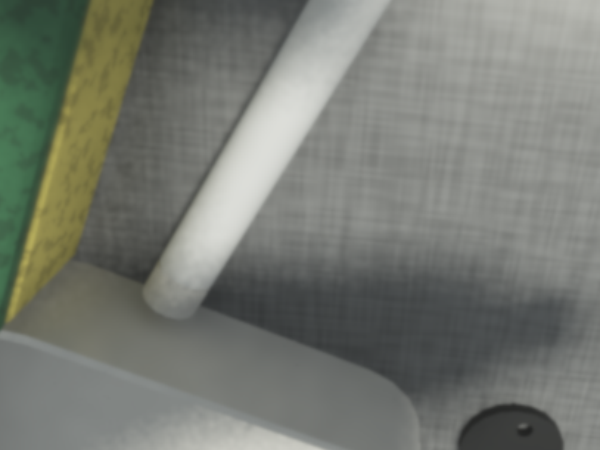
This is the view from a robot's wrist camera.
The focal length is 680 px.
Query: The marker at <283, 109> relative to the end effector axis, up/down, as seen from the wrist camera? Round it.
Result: Up: 4 cm
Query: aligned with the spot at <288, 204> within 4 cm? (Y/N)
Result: Y
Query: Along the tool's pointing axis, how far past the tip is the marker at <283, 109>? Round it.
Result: 4 cm
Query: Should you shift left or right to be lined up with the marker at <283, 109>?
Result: Left
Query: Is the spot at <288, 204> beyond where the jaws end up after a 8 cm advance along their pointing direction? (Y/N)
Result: N
